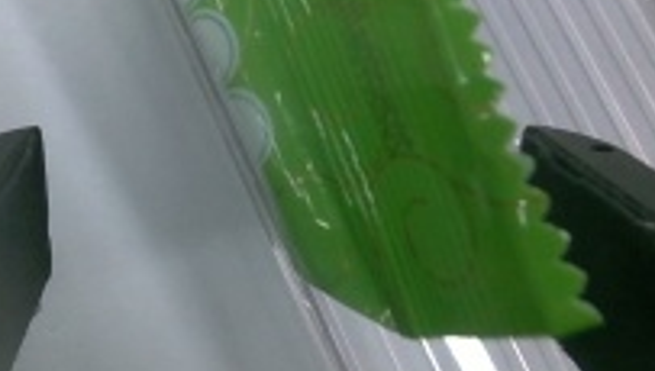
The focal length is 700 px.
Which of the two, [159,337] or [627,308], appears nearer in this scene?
[627,308]

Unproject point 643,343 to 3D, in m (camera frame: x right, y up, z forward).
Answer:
(0.033, -0.016, 0.082)

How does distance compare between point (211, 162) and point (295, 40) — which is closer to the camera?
point (295, 40)

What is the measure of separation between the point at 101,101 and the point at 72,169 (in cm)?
2.2

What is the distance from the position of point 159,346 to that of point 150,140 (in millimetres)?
59

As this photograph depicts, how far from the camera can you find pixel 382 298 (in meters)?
0.072

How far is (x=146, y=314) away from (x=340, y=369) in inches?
2.22

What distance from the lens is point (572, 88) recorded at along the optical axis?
0.720ft

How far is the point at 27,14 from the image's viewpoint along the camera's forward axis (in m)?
0.199

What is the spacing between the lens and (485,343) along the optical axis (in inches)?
8.22

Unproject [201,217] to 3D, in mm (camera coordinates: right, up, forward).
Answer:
(-37, -9, 201)

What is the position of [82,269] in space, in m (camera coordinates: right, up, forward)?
(-0.070, -0.024, 0.195)

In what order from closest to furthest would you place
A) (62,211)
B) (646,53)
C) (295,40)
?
(295,40) → (62,211) → (646,53)

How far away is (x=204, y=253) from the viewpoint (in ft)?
0.659

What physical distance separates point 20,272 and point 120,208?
0.117m

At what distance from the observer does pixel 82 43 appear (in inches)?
7.90

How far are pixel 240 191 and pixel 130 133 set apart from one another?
0.037m

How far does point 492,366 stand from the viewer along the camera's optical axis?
0.208 metres

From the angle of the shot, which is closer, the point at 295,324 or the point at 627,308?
the point at 627,308

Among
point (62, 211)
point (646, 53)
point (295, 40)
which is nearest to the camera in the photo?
point (295, 40)

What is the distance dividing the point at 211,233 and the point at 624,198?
0.135 meters

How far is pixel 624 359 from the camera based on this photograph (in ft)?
0.279

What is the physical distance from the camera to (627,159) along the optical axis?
0.094 metres
